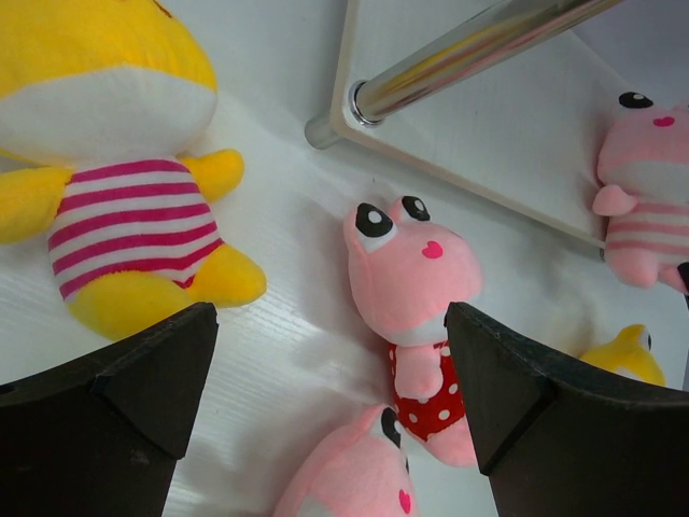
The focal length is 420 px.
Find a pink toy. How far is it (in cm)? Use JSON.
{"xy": [644, 153], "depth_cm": 40.3}
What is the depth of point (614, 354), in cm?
47.1
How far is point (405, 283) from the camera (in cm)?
27.3
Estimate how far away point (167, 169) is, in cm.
20.9
